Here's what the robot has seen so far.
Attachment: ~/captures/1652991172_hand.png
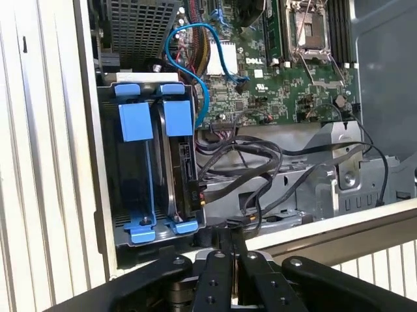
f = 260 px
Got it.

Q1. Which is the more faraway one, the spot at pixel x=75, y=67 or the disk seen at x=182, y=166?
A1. spot at pixel x=75, y=67

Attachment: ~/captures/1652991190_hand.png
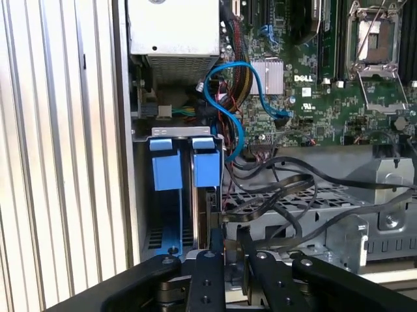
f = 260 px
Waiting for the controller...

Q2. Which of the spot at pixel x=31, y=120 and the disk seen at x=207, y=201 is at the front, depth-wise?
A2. disk seen at x=207, y=201

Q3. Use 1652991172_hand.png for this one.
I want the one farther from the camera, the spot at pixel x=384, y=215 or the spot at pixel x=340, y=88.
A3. spot at pixel x=340, y=88

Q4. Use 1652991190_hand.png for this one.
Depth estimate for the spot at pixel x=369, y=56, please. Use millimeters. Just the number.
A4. 353

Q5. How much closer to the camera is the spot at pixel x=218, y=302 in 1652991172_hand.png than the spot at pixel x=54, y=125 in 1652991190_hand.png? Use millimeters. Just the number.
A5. 247

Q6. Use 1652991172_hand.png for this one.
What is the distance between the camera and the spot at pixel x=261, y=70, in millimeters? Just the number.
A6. 372

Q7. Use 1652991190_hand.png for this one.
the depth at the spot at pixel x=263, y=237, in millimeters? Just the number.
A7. 277

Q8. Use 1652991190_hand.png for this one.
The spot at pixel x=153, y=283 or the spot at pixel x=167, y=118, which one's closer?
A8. spot at pixel x=153, y=283

